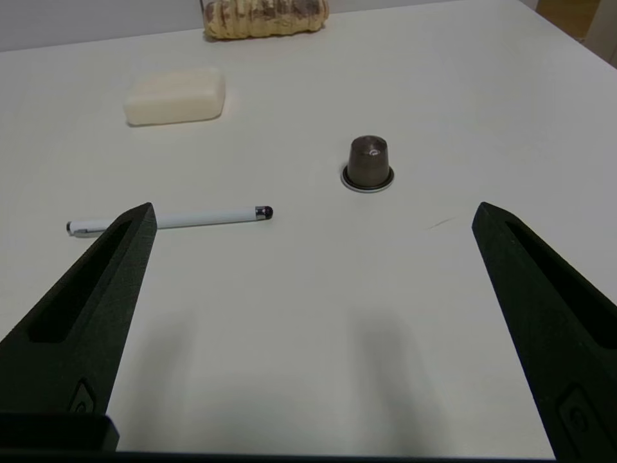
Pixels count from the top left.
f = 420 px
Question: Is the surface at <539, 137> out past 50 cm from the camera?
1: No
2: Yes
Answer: 1

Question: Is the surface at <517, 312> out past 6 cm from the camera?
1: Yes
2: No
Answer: 1

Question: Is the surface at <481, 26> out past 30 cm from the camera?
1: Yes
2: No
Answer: 1

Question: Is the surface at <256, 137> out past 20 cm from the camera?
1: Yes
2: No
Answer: 1

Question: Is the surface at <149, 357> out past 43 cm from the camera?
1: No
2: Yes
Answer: 1

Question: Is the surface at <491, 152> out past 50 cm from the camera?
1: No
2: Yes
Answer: 1

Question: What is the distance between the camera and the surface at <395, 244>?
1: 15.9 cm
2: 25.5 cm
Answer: 2

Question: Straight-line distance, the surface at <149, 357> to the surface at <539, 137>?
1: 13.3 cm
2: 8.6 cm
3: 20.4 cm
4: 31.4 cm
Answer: 4

